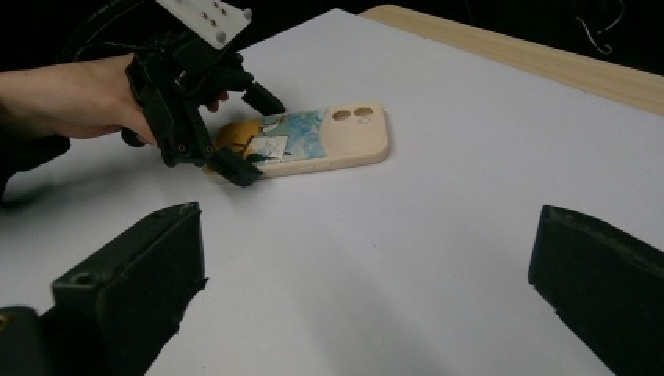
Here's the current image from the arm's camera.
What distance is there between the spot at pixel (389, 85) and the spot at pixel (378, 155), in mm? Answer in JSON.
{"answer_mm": 118}

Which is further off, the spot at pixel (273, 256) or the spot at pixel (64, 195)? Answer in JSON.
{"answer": "spot at pixel (64, 195)"}

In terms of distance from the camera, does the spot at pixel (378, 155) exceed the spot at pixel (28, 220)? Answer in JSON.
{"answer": false}

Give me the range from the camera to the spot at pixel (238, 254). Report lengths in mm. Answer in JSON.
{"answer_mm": 250}

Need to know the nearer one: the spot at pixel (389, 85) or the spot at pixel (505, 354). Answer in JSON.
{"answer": "spot at pixel (505, 354)"}

